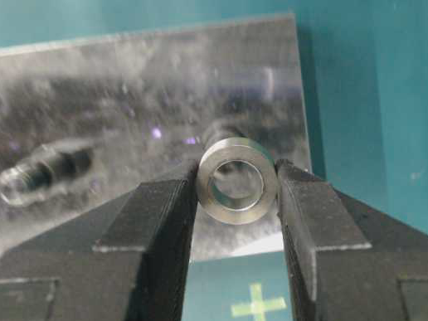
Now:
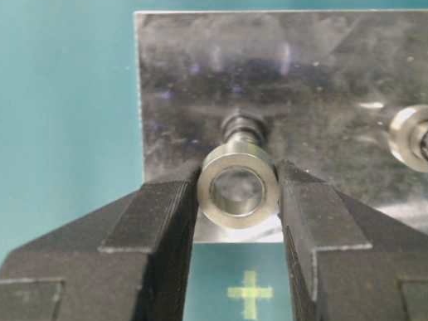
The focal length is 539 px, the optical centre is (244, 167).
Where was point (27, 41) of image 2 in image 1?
out of view
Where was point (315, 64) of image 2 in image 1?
[124, 89]
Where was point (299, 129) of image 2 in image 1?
[119, 155]
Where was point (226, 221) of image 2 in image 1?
moved
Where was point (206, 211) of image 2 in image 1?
moved
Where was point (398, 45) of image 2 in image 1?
[202, 61]
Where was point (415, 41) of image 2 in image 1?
[218, 55]
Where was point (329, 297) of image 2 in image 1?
on the gripper
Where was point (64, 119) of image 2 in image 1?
out of view
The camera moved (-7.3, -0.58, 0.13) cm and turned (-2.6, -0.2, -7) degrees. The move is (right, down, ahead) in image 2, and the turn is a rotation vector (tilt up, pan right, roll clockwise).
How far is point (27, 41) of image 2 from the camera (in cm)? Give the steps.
Same point in image 1: out of view, so can't triangulate
Depth by eye ≈ 24.1 cm
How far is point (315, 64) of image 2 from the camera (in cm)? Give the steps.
Same point in image 1: (124, 89)
Lens distortion: small
Without the rotation = (124, 89) rotated by (2.6, 0.2, 7) degrees = (137, 50)
Parallax in x = 137 - 315 = -178 px
Pixels from centre = 137 - 244 = -107 px
Depth = (focal length · move right - pixels from centre · move ahead) / parallax = (539 · (-7.3) - (-107) · 0.13) / (-178) = (-3934.7 - (-13.91)) / (-178) = -3920.79 / (-178) = 22.0 cm
